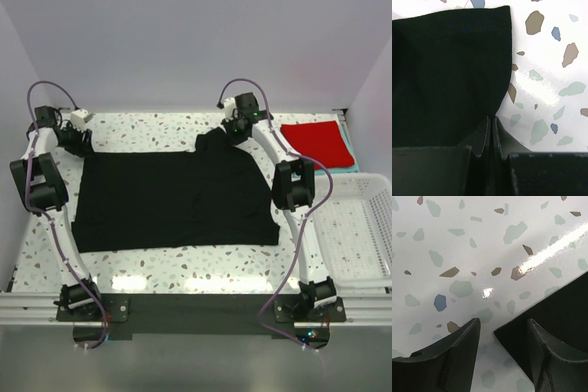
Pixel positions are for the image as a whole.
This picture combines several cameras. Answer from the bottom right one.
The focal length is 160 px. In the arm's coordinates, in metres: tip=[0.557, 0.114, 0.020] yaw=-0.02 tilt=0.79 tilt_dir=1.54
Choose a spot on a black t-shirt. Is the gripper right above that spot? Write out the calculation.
Black t-shirt: pixel (582, 306)
Spot straight below the gripper: (503, 320)
Gap right in the image ~ 0.079 m
Gap up in the image ~ 0.014 m
Image right, in the arm's axes = (cos(yaw), sin(yaw)) = (cos(-0.02), sin(-0.02)) = (1.000, -0.020)
Image up, in the arm's axes = (-sin(yaw), cos(yaw)) = (0.020, 1.000)
Move = gap right * image right + gap up * image up = 0.079 * (1.000, -0.020) + 0.014 * (0.020, 1.000) = (0.079, 0.012) m
Target = tip + move = (0.557, 0.114) + (0.079, 0.012) = (0.636, 0.126) m
Length of the move = sqrt(0.079**2 + 0.012**2) = 0.080 m
Lined up (within 0.02 m)? 0.080 >= 0.02, so no
